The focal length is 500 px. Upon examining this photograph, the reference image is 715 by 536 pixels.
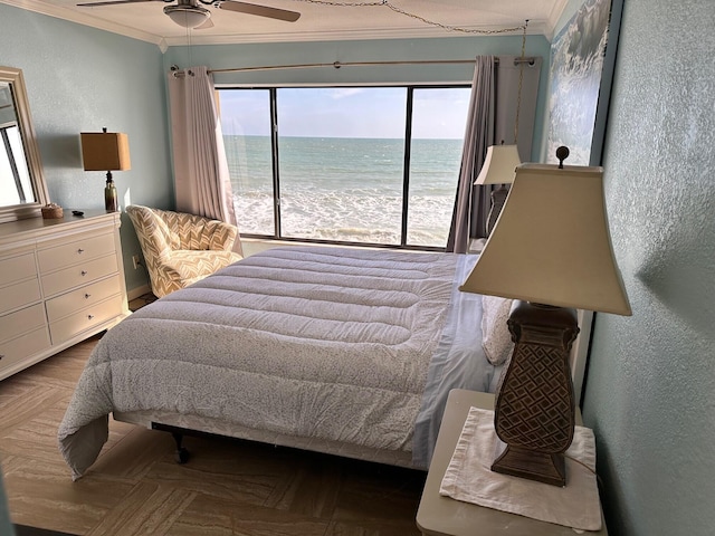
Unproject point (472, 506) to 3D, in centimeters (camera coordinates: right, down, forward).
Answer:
(25, 53, 111)

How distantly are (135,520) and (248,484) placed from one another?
45 centimetres

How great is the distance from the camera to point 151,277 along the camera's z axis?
428 centimetres

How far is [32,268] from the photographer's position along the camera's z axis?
3.02m

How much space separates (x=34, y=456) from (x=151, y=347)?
2.97 ft

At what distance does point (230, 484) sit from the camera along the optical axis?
2.18 m

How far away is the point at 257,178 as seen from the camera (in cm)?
516

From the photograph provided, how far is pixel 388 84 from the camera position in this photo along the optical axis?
4.32 metres

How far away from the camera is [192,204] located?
490 centimetres

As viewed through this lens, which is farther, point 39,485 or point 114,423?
point 114,423

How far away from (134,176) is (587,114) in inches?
154

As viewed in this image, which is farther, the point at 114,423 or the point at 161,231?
the point at 161,231

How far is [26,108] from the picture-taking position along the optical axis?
338 cm

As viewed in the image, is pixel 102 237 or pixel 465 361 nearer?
pixel 465 361

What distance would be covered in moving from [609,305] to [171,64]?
487 cm

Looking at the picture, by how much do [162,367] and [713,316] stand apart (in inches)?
74.9

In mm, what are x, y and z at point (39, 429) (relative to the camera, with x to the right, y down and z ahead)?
(-1633, 829, 2568)

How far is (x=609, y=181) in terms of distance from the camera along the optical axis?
1.56 metres

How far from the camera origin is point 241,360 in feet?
6.49

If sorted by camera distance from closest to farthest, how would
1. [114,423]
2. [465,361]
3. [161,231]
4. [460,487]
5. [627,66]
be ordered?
[460,487] → [627,66] → [465,361] → [114,423] → [161,231]

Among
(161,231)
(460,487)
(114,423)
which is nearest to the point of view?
(460,487)

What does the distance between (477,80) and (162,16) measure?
2469 millimetres

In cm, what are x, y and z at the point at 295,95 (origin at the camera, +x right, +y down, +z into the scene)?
(-59, -165, 479)
